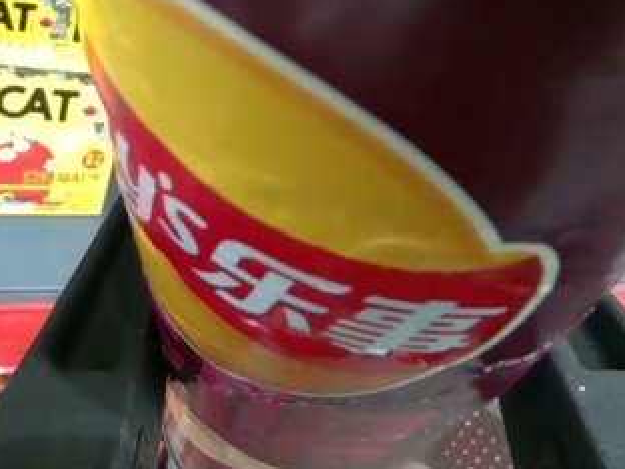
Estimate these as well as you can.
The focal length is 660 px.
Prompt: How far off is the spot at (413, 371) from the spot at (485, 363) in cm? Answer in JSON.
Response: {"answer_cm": 0.8}

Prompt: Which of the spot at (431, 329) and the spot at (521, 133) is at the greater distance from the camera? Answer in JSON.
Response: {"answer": "spot at (431, 329)"}

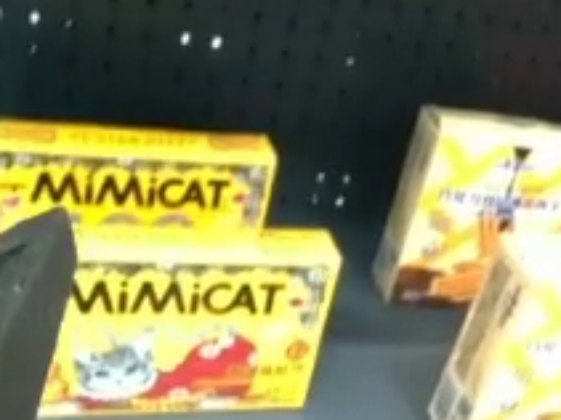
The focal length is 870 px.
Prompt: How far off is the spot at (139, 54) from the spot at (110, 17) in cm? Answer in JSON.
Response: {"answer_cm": 3.0}

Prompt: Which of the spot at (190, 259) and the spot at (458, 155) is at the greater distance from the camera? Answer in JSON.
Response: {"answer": "spot at (458, 155)"}

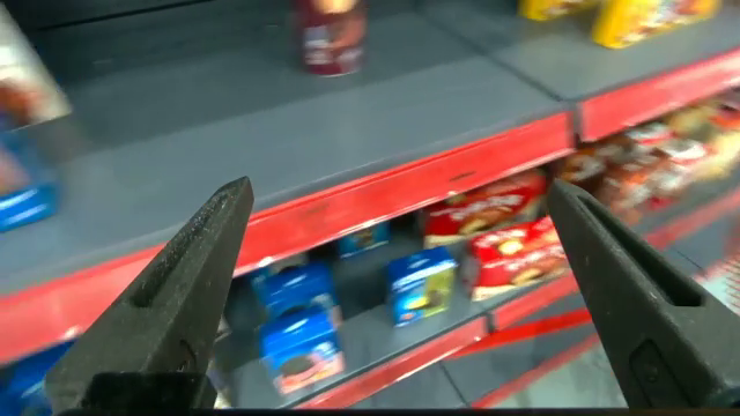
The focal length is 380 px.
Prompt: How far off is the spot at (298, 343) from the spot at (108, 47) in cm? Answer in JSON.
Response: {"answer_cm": 38.9}

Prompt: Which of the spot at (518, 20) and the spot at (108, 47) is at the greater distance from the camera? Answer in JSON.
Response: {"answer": "spot at (518, 20)"}

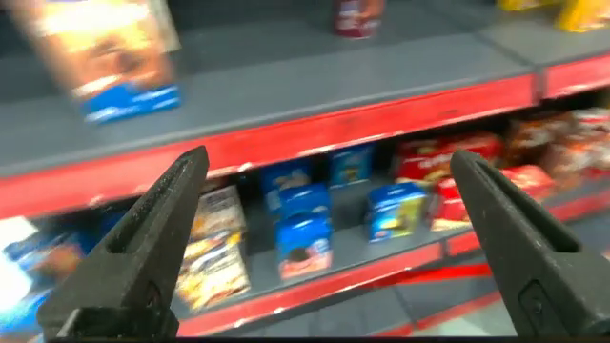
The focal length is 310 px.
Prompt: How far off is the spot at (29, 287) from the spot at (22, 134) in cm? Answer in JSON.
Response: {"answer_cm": 40.6}

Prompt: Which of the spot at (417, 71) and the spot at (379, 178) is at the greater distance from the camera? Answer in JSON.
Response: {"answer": "spot at (379, 178)"}

